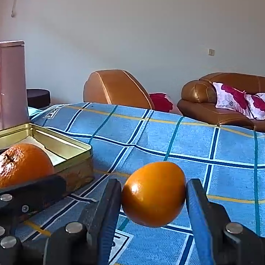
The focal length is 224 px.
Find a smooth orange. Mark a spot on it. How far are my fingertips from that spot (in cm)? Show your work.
Where the fingertips would meet: pixel (153, 188), depth: about 12.9 cm
Smooth orange: pixel (154, 193), depth: about 11.1 cm
Ahead = object depth - fingertip depth = 11.1 - 12.9 = -1.8 cm
Right of the fingertips: about 0.0 cm
Down from the fingertips: about -0.3 cm
Total distance = sqrt(ahead^2 + right^2 + down^2) = sqrt((-1.8)^2 + 0.0^2 + (-0.3)^2) = 1.8 cm
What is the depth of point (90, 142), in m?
0.421
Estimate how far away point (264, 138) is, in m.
0.382
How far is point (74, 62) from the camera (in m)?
2.372
